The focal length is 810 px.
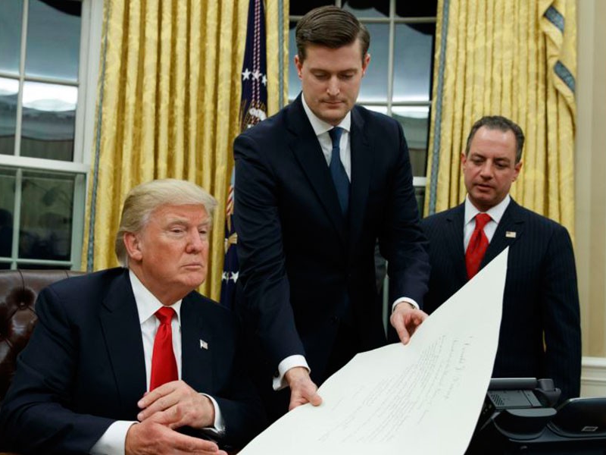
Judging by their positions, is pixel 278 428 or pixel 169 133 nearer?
pixel 278 428

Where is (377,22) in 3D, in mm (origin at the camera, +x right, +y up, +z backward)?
(440, 1209, -4800)

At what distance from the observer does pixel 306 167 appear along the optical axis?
208cm

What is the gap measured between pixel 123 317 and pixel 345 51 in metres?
0.82

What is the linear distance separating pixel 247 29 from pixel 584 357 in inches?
95.9

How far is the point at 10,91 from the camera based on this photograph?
14.0ft

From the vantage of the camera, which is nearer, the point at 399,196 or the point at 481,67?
the point at 399,196

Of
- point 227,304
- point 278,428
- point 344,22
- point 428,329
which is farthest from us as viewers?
point 227,304

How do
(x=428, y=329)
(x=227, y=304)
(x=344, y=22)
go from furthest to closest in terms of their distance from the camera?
1. (x=227, y=304)
2. (x=344, y=22)
3. (x=428, y=329)

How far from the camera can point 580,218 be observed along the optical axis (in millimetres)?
4299

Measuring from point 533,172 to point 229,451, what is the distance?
2.82 m

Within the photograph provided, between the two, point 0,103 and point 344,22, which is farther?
point 0,103

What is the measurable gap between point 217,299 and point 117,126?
101cm

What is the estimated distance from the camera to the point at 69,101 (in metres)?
4.39

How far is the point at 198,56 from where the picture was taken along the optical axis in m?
4.20

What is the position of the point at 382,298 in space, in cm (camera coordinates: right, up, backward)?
(44, -39, -450)

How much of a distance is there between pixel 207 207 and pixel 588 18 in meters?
3.07

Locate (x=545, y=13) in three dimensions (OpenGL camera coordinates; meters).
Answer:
(1.25, 1.10, -4.19)

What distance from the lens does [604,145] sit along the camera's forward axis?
4288mm

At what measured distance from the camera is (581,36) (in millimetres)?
4338

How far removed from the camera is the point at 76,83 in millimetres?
4391

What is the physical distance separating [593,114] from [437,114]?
83 cm

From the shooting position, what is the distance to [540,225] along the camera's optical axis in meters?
2.79
